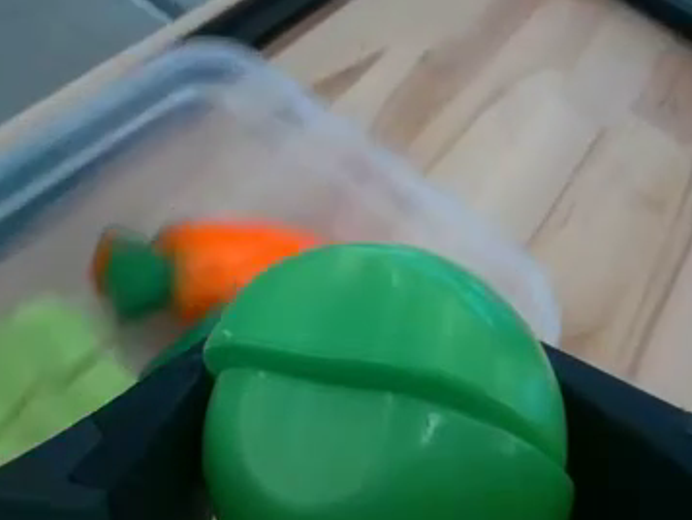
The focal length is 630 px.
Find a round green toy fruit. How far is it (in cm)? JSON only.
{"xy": [390, 489], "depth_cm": 6.3}
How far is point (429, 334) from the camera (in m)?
0.07
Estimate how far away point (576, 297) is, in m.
0.30
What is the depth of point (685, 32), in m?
0.45
